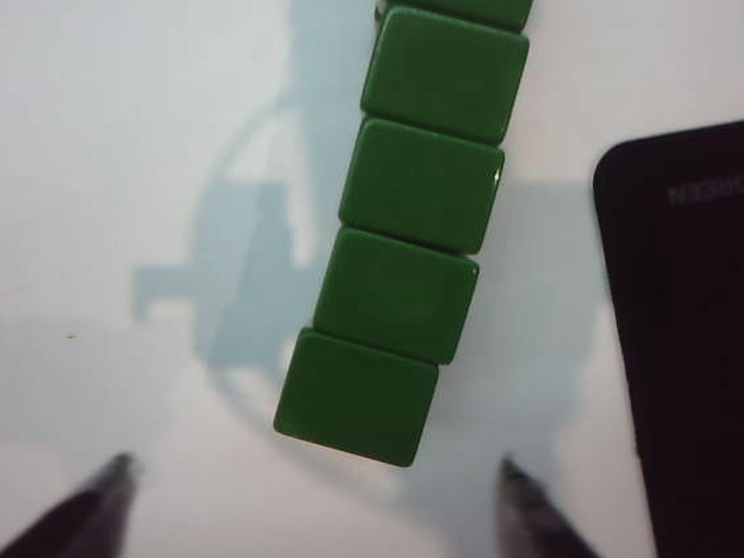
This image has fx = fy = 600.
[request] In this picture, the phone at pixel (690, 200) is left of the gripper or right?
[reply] right
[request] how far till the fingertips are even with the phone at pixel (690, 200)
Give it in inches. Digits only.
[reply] 5.2
